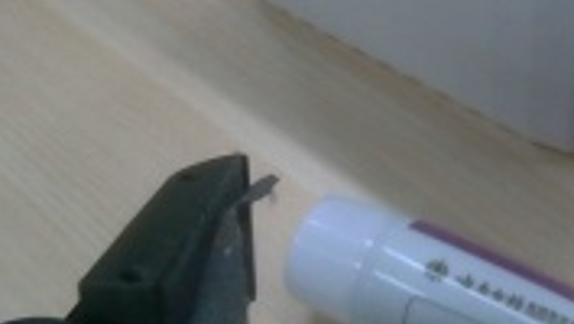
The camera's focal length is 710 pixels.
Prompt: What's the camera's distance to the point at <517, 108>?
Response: ~181mm

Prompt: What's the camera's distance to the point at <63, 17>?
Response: ~265mm

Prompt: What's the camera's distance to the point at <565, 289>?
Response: ~138mm

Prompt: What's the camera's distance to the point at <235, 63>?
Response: ~233mm

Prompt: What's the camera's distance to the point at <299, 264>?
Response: ~160mm

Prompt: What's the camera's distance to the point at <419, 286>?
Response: ~143mm

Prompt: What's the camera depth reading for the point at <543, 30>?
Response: ~152mm

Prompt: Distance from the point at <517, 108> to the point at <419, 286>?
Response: ~64mm

